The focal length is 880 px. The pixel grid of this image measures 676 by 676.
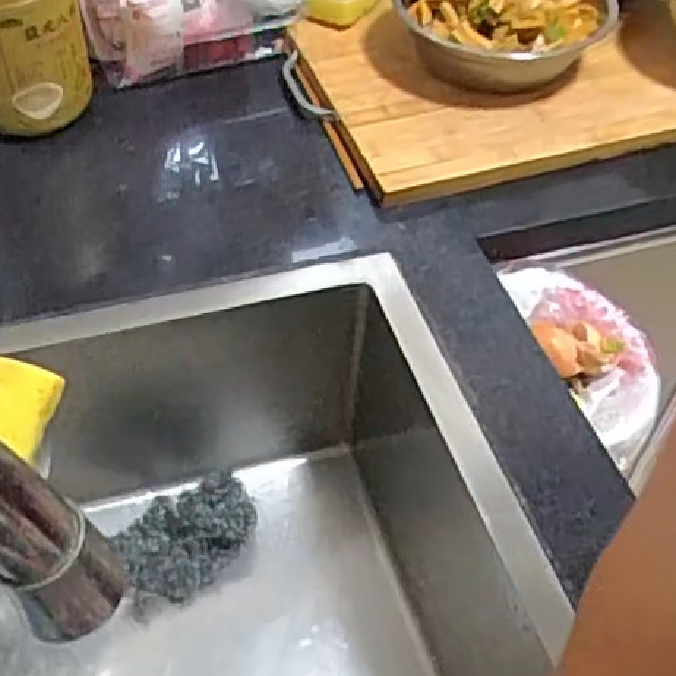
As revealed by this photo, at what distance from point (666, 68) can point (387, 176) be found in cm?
29.3

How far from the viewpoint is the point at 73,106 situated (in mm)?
722

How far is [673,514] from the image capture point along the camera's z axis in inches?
13.76

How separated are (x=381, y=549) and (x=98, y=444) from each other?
0.249 metres

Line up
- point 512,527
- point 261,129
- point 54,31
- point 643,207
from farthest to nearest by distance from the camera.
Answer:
1. point 261,129
2. point 643,207
3. point 54,31
4. point 512,527

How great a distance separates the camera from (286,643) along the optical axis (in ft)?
2.246

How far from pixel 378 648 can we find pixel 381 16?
551 mm

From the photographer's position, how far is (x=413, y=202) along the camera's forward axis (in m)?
0.699

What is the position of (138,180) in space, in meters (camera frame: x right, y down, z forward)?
(-0.192, -0.152, 0.817)

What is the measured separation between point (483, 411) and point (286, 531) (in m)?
0.233

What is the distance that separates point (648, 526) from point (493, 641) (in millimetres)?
385

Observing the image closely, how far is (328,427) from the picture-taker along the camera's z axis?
2.507ft

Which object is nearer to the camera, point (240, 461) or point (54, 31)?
point (54, 31)

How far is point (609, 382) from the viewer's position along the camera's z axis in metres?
0.693

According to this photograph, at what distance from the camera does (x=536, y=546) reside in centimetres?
52.0

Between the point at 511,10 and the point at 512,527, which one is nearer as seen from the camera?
the point at 512,527

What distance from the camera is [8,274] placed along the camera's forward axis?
76.3 centimetres

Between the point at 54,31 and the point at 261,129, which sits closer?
the point at 54,31

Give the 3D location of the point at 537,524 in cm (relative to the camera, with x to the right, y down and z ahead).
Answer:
(11.2, 10.5, 53.2)

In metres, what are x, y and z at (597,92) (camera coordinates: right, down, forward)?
(0.220, -0.211, 0.766)

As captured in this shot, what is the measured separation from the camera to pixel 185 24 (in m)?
0.736

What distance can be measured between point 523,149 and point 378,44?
0.184 m

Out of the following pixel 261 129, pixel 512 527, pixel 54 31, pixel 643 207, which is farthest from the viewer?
pixel 261 129
